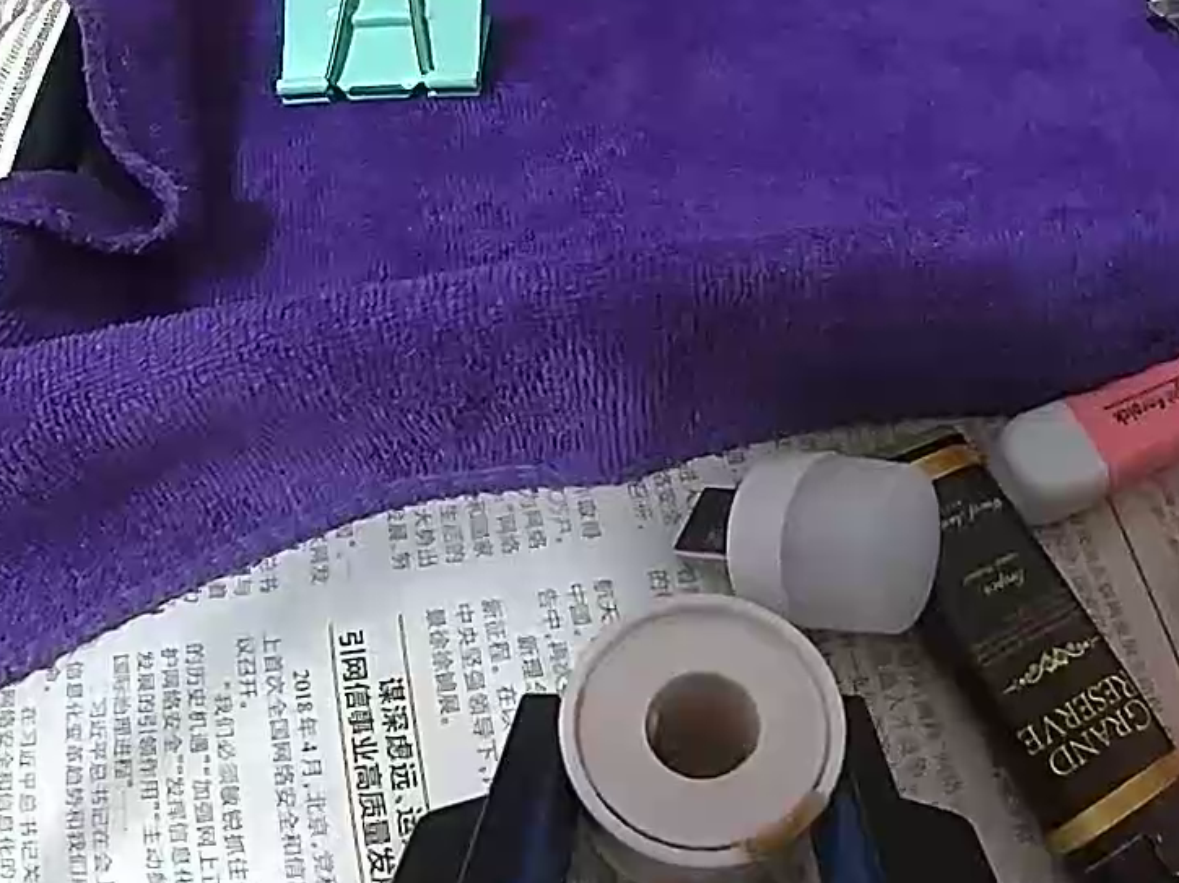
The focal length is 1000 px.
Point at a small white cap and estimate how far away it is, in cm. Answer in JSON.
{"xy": [836, 540], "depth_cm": 12.3}
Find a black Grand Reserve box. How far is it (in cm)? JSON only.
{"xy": [1064, 695], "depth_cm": 12.6}
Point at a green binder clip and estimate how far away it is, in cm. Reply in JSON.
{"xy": [384, 28], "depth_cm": 17.6}
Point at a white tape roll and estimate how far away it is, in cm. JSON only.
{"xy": [701, 727], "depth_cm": 10.9}
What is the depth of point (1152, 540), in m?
0.15
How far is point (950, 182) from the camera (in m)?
0.18
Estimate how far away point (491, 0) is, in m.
0.20
